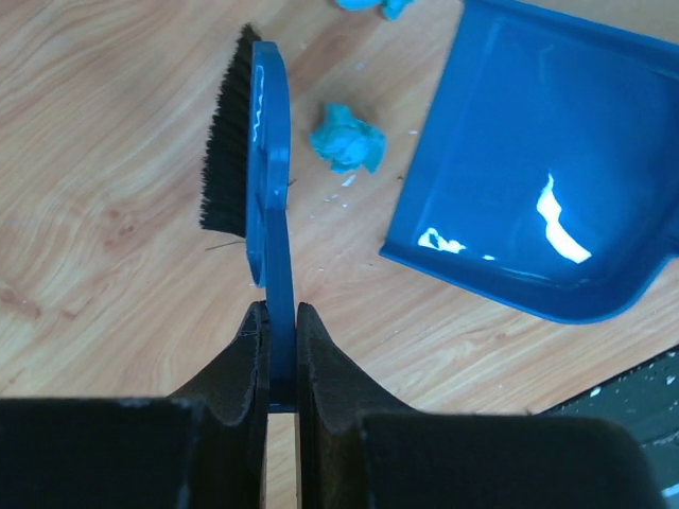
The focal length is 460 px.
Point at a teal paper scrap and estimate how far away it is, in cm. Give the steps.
Pixel: (347, 139)
Edge pixels: (319, 125), (379, 165)
Apparent span = √((379 - 319)² + (165 - 125)²) = 72 px
Physical span ≈ 3.3 cm
Distance = focal length · physical span / apparent span = 460 · 3.3 / 72 = 21.1 cm
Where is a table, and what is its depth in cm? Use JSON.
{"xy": [44, 139], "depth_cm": 22.7}
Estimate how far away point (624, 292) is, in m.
0.221
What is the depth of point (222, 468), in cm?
3.9
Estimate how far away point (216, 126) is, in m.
0.219
